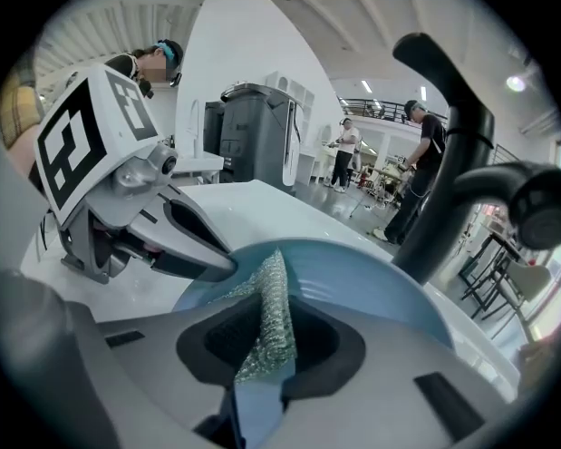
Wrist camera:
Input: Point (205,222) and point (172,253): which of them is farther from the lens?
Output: Point (205,222) is deeper.
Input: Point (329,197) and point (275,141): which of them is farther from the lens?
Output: Point (329,197) is deeper.
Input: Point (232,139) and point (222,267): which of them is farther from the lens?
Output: Point (232,139) is deeper.
